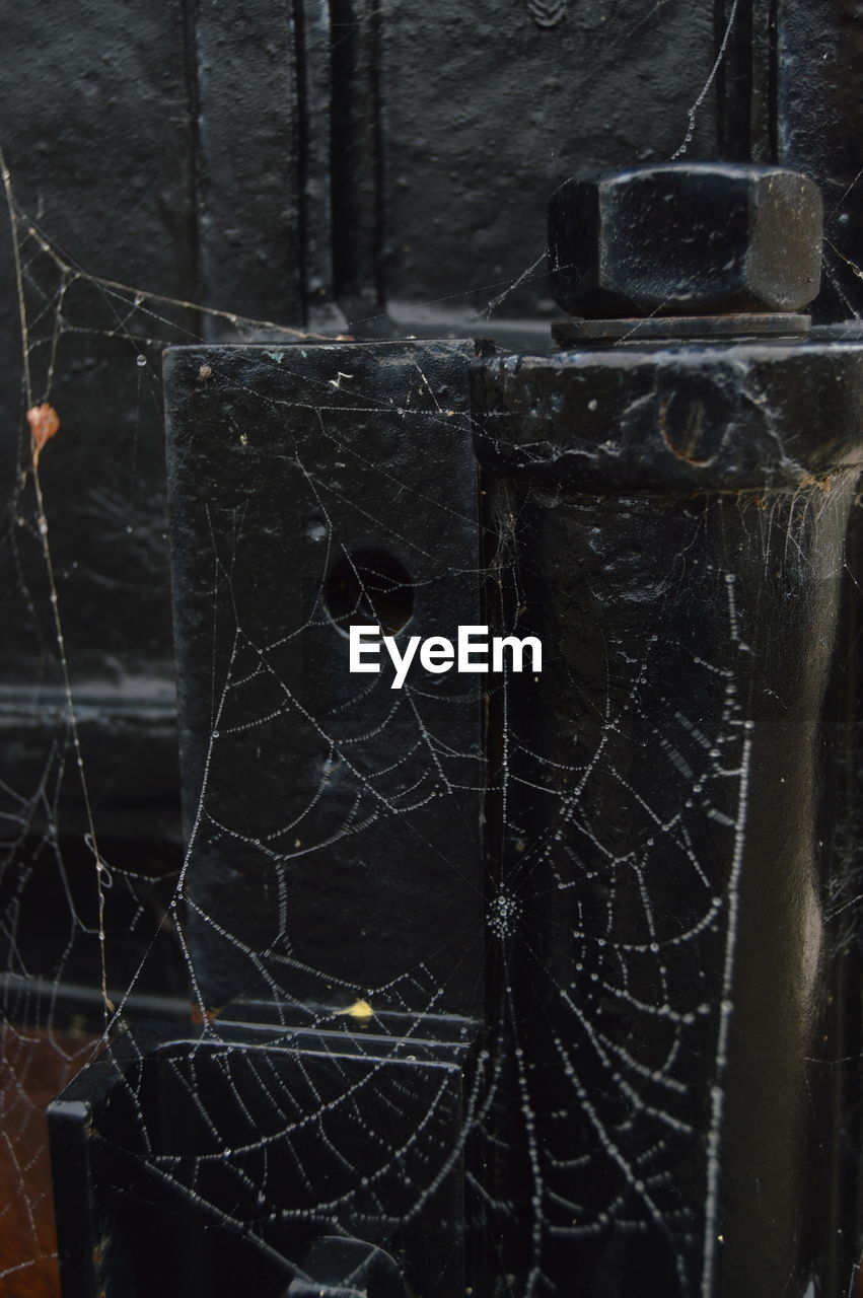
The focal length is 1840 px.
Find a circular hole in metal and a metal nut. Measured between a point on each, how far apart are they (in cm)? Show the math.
Circular hole in metal: at (369, 591), depth ≈ 29.1 cm
Metal nut: at (687, 240), depth ≈ 26.5 cm
Gap in the image plane ≈ 6.8 cm
Depth gap = 29.1 - 26.5 = 2.6 cm
Straight-line distance = sqrt(gap in the image plane^2 + depth gap^2) = sqrt(6.8^2 + 2.6^2) = 7.3 cm
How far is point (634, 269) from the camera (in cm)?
26.7
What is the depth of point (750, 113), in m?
0.294
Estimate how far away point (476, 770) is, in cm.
29.1
